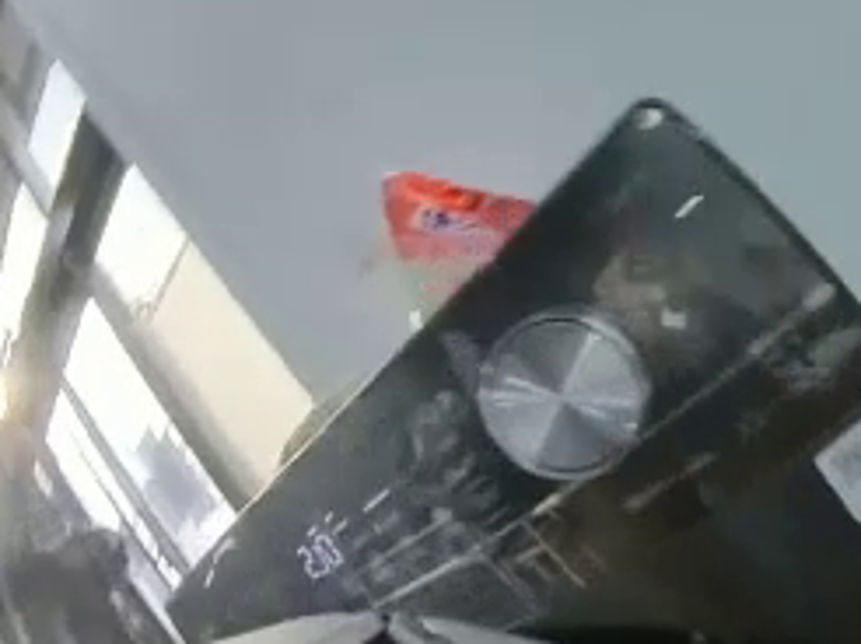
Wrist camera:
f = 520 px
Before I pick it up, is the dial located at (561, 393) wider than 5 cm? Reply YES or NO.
YES
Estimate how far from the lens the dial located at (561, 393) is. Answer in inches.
Depth: 7.8 in.
